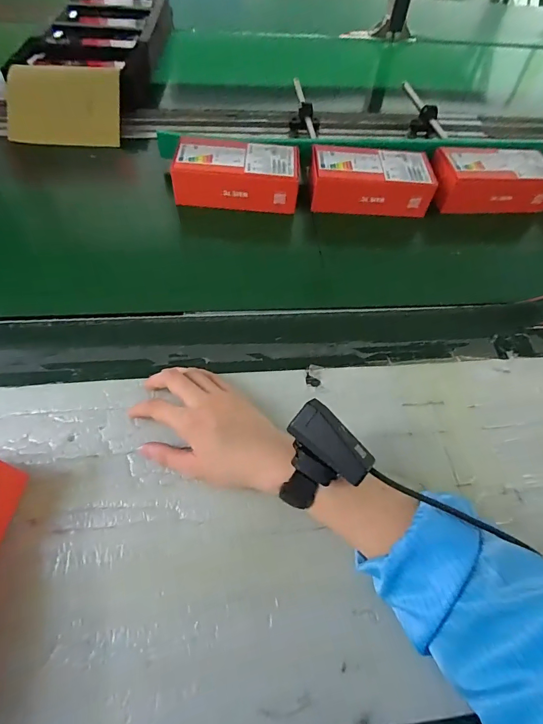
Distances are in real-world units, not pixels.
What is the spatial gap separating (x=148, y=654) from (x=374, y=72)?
1.29m

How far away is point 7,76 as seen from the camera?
625 millimetres

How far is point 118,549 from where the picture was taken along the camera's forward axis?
13.18 inches

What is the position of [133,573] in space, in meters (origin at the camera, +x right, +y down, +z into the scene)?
(-0.117, 0.179, 0.327)

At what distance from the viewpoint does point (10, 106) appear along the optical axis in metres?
0.63

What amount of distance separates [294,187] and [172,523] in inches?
18.36

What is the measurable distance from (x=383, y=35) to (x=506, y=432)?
1.09 meters

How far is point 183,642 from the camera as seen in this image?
30.3 centimetres

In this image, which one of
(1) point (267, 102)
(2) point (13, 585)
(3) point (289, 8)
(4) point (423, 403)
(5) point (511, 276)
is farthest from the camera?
(3) point (289, 8)

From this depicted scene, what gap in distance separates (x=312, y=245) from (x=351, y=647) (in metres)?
0.55

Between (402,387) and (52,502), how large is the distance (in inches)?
14.33

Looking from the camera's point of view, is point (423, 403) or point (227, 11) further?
point (227, 11)

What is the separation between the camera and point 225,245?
2.137 feet

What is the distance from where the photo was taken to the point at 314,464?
302 mm

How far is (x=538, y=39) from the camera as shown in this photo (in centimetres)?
179.8

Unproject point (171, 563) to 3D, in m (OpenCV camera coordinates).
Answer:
(-0.086, 0.173, 0.331)

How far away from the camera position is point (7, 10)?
154.3 centimetres

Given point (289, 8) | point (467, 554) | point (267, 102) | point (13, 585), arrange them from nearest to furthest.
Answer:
1. point (467, 554)
2. point (13, 585)
3. point (267, 102)
4. point (289, 8)

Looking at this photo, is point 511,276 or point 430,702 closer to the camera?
point 430,702

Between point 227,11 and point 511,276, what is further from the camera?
point 227,11

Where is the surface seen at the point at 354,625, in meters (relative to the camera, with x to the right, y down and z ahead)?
(0.067, 0.213, 0.312)

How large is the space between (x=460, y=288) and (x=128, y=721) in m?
0.71

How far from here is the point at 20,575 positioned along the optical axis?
0.32 meters
